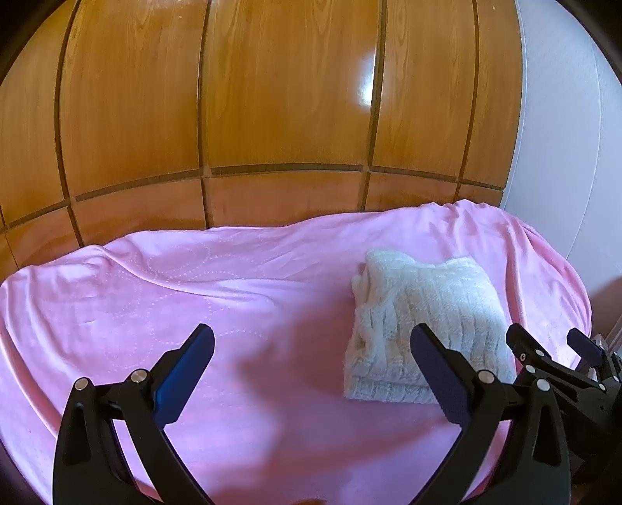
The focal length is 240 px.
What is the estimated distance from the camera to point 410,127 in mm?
518

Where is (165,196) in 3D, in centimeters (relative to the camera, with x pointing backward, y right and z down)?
(-45.0, -32.2, -14.5)

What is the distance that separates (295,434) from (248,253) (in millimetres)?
322

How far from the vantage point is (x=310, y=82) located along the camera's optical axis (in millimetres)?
403

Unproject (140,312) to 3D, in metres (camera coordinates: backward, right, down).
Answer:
(-0.294, -0.259, 0.079)

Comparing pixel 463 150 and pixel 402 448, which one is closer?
pixel 402 448

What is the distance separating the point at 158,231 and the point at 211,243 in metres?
0.135

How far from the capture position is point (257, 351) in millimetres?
268

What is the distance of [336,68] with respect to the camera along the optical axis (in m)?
0.392

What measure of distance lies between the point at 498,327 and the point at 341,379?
21.2 cm

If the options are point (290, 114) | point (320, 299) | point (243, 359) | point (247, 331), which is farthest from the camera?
point (290, 114)

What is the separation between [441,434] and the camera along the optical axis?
17.9 cm

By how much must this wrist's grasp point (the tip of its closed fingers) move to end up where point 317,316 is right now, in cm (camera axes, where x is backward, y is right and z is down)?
(-19.3, 1.1, 4.2)

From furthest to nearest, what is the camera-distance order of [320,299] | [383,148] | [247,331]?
[383,148], [320,299], [247,331]

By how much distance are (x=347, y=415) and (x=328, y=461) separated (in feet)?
0.186

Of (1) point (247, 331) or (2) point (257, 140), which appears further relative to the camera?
(2) point (257, 140)

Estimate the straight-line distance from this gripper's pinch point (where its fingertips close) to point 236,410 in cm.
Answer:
15.6

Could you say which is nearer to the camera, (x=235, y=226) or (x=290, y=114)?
(x=290, y=114)

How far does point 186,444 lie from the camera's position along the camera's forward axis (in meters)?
0.158

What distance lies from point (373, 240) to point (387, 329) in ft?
0.977

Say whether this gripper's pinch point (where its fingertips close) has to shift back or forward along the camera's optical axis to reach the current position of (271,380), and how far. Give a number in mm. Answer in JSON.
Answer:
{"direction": "forward", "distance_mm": 108}

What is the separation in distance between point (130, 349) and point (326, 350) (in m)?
0.268

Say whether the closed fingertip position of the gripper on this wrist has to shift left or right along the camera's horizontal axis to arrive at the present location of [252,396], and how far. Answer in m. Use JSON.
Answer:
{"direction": "left", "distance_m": 0.059}

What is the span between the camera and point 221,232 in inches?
19.89

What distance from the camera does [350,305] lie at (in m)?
0.348

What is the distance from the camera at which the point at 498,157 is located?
653mm

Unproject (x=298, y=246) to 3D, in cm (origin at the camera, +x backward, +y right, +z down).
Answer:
(-45.8, -2.1, -2.8)
